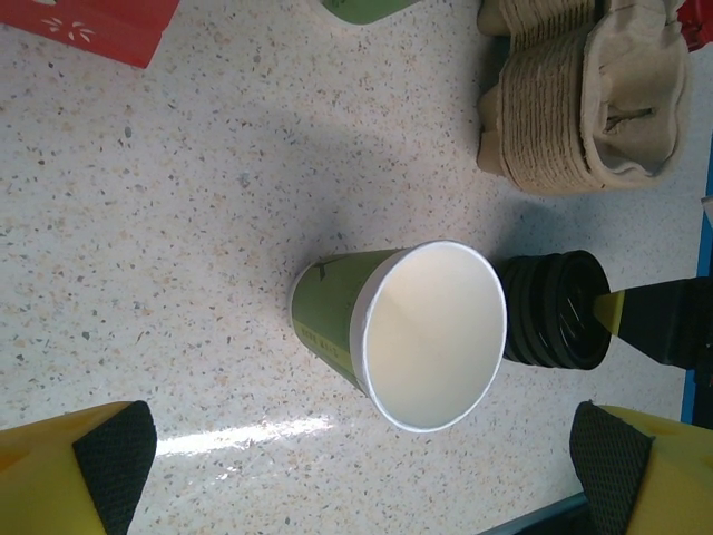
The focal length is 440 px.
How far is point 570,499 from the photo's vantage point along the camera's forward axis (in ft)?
1.538

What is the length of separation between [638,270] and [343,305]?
1.526ft

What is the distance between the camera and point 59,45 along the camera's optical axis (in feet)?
0.666

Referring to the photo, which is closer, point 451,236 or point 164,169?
point 164,169

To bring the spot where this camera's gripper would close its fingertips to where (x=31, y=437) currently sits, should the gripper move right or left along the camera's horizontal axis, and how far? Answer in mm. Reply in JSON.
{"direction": "left", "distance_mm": 56}

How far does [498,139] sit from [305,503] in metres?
0.291

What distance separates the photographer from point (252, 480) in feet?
0.888

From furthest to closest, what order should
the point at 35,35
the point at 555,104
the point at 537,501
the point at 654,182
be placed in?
the point at 537,501
the point at 654,182
the point at 555,104
the point at 35,35

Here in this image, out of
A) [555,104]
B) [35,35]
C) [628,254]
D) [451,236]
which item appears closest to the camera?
[35,35]

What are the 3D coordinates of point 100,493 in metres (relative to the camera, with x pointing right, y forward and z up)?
(-0.045, 0.076, -0.040)

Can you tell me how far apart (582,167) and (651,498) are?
239 mm

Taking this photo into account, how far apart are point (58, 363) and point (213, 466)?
104 millimetres

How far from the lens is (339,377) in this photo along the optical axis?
0.300m

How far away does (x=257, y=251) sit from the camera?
262 millimetres

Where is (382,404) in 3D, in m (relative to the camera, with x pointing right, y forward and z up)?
(0.012, 0.190, -0.060)

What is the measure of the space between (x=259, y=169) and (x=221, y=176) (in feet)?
0.076

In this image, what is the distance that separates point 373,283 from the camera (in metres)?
0.183

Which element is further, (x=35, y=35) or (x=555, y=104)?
(x=555, y=104)

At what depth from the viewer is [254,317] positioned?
0.866ft

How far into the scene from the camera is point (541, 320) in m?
0.313

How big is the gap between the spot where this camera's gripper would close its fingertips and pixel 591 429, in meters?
0.046

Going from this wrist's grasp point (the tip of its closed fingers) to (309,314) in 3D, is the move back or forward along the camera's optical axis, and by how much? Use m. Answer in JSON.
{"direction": "forward", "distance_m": 0.147}

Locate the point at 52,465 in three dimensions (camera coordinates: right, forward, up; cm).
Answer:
(-4.6, 6.5, -3.0)

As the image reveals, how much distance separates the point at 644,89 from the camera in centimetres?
30.0

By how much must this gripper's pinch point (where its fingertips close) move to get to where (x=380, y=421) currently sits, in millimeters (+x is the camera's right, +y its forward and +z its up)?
(17, 228, -81)

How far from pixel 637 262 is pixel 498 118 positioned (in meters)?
0.328

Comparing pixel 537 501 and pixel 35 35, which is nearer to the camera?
pixel 35 35
